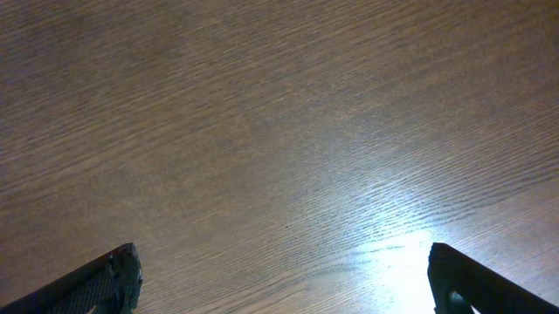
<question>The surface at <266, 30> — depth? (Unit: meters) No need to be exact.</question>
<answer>~0.21 meters</answer>
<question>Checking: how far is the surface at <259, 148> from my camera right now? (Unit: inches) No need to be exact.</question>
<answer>~9 inches</answer>
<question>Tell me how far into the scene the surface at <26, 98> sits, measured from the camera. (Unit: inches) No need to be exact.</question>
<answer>~8 inches</answer>
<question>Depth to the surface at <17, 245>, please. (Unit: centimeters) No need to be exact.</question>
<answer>~22 centimeters</answer>
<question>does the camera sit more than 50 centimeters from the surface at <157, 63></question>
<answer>no</answer>
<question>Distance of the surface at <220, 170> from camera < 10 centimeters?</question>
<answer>no</answer>
